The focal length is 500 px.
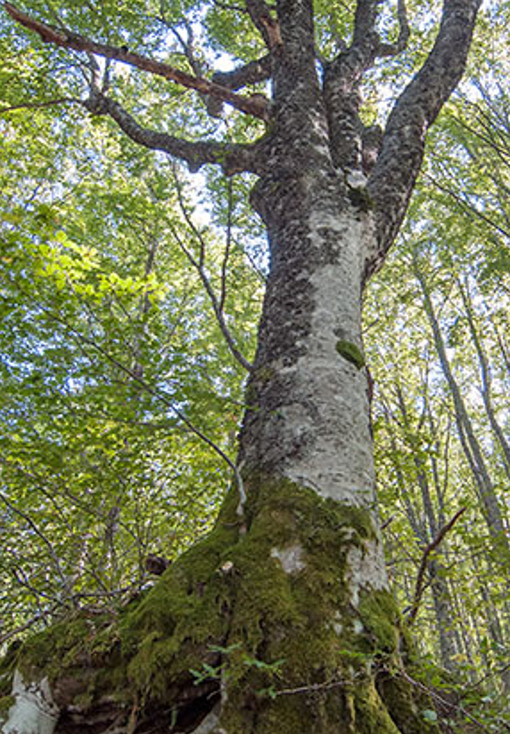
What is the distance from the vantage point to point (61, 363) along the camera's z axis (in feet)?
11.2

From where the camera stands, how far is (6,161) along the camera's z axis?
946cm

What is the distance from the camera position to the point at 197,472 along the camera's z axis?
4.55 metres

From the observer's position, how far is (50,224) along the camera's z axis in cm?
320

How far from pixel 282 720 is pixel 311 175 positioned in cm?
332

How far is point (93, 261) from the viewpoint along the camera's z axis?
139 inches

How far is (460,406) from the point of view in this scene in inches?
412

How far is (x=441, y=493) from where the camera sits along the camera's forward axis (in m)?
7.11

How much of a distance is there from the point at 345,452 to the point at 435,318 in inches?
386

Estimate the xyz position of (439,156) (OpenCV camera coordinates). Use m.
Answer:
(3.36, -3.82, 8.68)

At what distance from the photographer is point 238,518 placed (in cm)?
256

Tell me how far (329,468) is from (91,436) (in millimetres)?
1923

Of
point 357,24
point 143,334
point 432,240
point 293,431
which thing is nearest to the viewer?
point 293,431

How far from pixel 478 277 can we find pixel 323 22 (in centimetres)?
474

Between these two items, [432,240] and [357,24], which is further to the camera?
[432,240]

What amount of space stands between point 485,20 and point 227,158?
6.86 meters

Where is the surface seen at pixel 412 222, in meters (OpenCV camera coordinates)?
(3.77, -3.44, 11.48)

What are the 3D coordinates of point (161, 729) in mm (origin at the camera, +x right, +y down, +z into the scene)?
(-358, 1422, 2085)

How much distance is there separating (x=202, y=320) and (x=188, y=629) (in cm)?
927

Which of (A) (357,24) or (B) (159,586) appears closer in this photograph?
(B) (159,586)

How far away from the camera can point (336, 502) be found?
2387 mm

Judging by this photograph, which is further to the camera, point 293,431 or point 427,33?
point 427,33

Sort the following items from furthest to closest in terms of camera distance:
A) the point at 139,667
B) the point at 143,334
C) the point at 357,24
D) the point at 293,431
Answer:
the point at 357,24 > the point at 143,334 > the point at 293,431 > the point at 139,667
